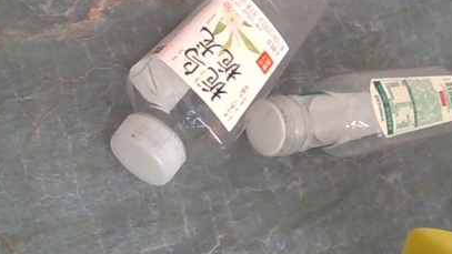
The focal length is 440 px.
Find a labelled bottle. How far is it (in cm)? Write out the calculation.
Location: (194, 85)
Opposite edges: (177, 27), (249, 105)
Size in the image = sqrt((249 - 177)^2 + (105 - 27)^2) = 106 px
Actual size ≈ 6.3 cm
Distance from the camera = focal length * actual size / size in the image = 440 * 6.3 / 106 = 26.2 cm
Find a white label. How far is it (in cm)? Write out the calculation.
Location: (229, 51)
Opposite edges: (192, 18), (261, 87)
Size in the image = sqrt((261 - 192)^2 + (87 - 18)^2) = 98 px
Actual size ≈ 5.9 cm
Distance from the camera = focal length * actual size / size in the image = 440 * 5.9 / 98 = 26.5 cm
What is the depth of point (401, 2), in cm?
49.3
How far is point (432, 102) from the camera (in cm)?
34.2
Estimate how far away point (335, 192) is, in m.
0.354
